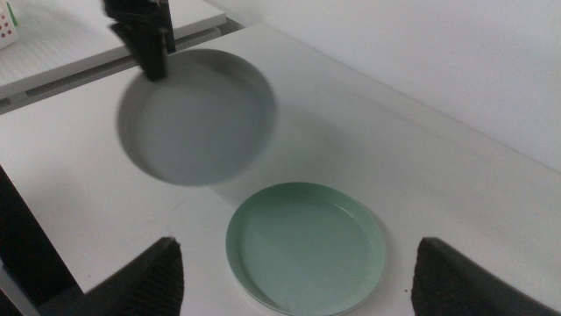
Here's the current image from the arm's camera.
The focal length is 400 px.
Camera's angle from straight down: 48 degrees
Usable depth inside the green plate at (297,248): 1.3 centimetres
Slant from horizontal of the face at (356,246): 1 degree
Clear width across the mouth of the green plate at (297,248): 16.7 centimetres
